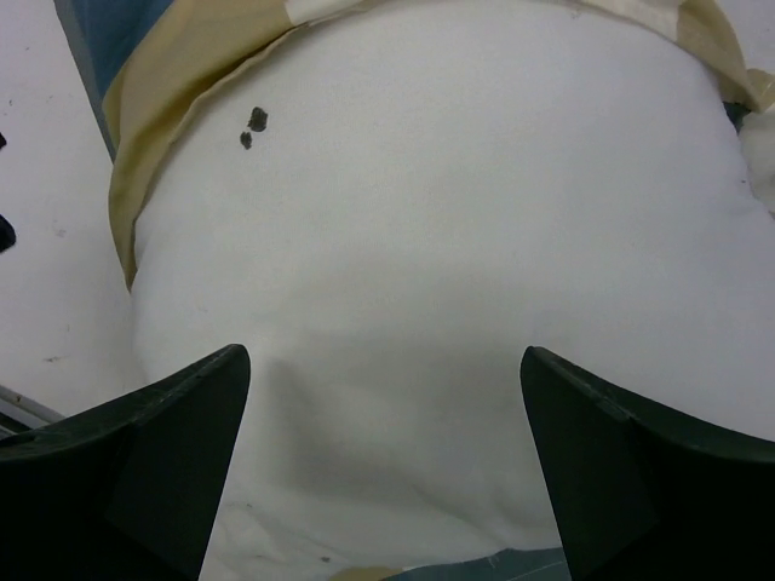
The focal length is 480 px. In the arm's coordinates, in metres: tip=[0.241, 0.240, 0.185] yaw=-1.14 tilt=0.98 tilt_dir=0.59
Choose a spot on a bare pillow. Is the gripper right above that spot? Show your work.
Bare pillow: at (448, 242)
Where the gripper would land: (381, 347)
Offset right in the image: about 0.023 m
Offset up in the image: about 0.035 m
Image right, in the arm's axes = (cos(yaw), sin(yaw)) = (cos(-1.14), sin(-1.14)) = (0.418, -0.909)
Image up, in the arm's axes = (-sin(yaw), cos(yaw)) = (0.909, 0.418)
Move = offset right * image right + offset up * image up = 0.023 * (0.418, -0.909) + 0.035 * (0.909, 0.418) = (0.041, -0.006) m
New position = tip + move = (0.241, 0.240) + (0.041, -0.006) = (0.282, 0.234) m
Length of the move = sqrt(0.041^2 + (-0.006)^2) = 0.041 m
Lined up (within 0.02 m)? 0.041 >= 0.02, so no
